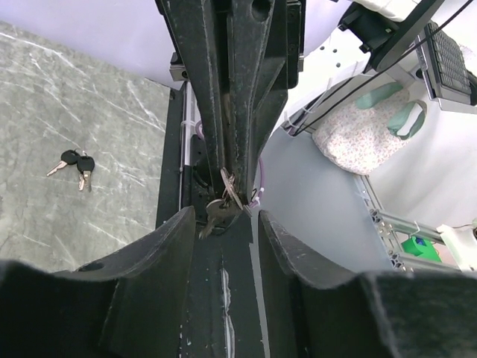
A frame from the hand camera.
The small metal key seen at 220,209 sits 2 cm from the gripper's fingertips.
